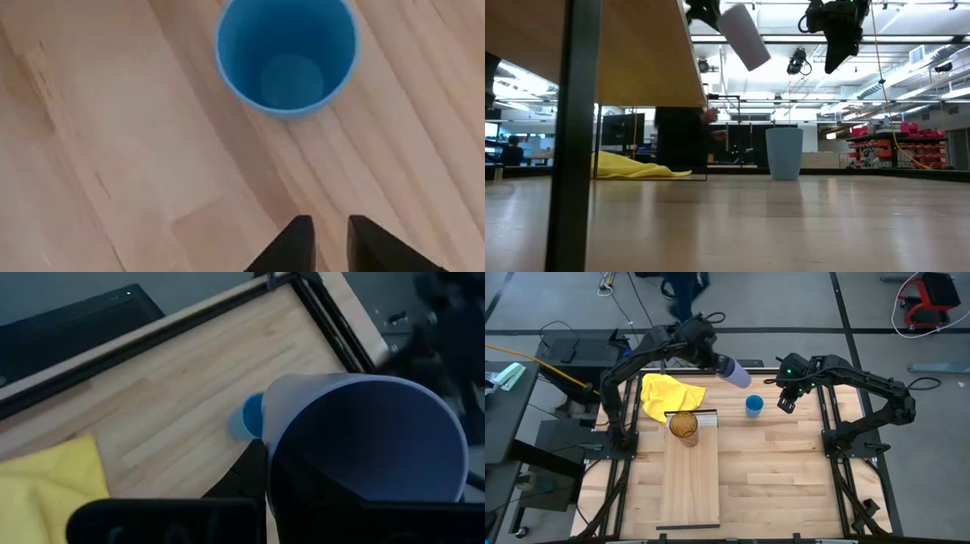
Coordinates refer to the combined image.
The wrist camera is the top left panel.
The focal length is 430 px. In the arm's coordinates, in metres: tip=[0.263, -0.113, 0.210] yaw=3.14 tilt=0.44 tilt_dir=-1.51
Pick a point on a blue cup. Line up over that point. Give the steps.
Blue cup: at (286, 42)
Going straight down, the gripper lands at: (317, 205)
Error right in the picture ≈ -0.023 m
Error up in the picture ≈ 0.121 m
Picture right, in the arm's axes = (cos(yaw), sin(yaw)) = (cos(3.14), sin(3.14)) = (-1.000, 0.002)
Picture up, in the arm's axes = (-sin(yaw), cos(yaw)) = (-0.002, -1.000)
Move = error right * picture right + error up * picture up = -0.023 * (-1.000, 0.002) + 0.121 * (-0.002, -1.000) = (0.023, -0.121) m
Goal = tip + move = (0.263, -0.113) + (0.023, -0.121) = (0.286, -0.234) m
Distance to move = sqrt(0.023^2 + (-0.121)^2) = 0.123 m
Lined up before the move (within 0.02 m)? 0.123 >= 0.02, so no
